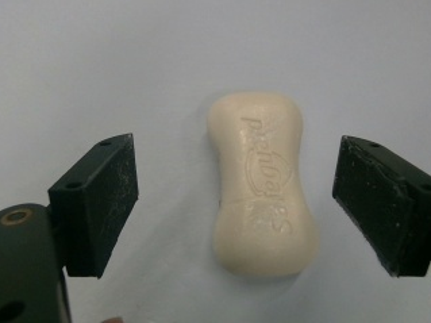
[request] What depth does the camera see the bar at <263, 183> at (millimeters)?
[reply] 137
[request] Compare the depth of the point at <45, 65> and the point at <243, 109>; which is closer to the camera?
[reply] point at <243, 109>
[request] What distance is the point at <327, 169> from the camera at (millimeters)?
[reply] 174
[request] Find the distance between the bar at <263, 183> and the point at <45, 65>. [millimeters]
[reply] 152
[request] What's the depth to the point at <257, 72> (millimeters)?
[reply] 187
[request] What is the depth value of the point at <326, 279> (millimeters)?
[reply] 157
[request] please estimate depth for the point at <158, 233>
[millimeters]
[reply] 159
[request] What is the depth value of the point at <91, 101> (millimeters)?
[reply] 177
